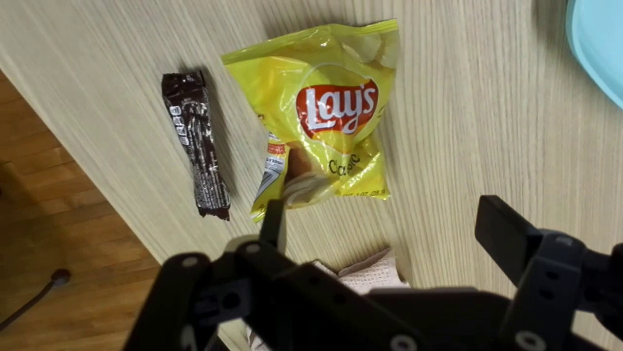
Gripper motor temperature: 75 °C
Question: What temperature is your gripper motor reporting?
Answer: My gripper motor is reporting 75 °C.

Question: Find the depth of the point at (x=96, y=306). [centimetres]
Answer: Looks like 169.5 centimeters.

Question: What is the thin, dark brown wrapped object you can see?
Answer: It looks like a candy bar in its wrapper.

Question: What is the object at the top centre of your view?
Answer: A bag of Lay's chips

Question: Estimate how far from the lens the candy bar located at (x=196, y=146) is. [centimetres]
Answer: It's roughly 29.5 centimeters from the lens.

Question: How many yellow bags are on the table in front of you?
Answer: There is one yellow bag on the table.

